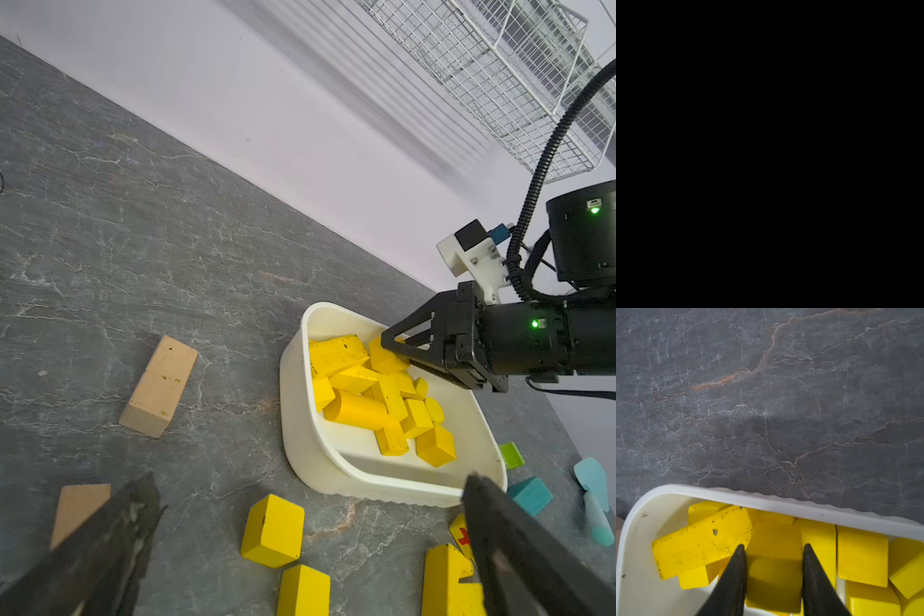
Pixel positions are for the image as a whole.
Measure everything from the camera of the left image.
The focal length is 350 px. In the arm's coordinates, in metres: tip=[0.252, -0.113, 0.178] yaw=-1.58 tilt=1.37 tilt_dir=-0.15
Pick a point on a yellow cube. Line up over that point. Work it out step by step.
Yellow cube: pixel (272, 530)
Going straight down, the gripper lands at: (125, 610)
Gap right in the image ≈ 0.071 m
Gap up in the image ≈ 0.040 m
Image right, in the arm's axes = (cos(yaw), sin(yaw)) = (cos(-1.58), sin(-1.58)) = (-0.009, -1.000)
Image up, in the arm's axes = (-sin(yaw), cos(yaw)) = (1.000, -0.009)
Move = gap right · image right + gap up · image up = 0.071 · (-0.009, -1.000) + 0.040 · (1.000, -0.009) = (0.039, -0.071) m
Goal = tip + move = (0.252, -0.113) + (0.039, -0.071) = (0.291, -0.184) m
Length of the move = √(0.039² + (-0.071)²) = 0.081 m
Already lined up (within 0.02 m)? 0.081 ≥ 0.02, so no
